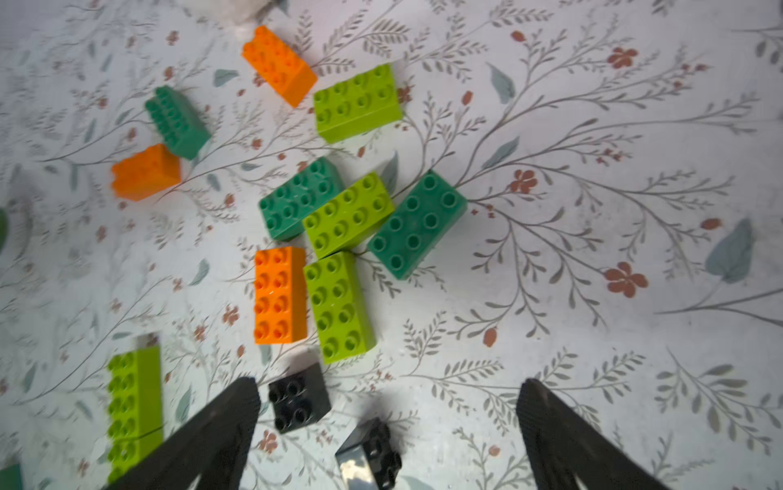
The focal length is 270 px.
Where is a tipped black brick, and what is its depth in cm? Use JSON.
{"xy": [372, 449], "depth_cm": 15.9}
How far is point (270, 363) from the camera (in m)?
0.217
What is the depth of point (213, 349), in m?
0.235
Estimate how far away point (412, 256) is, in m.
0.173
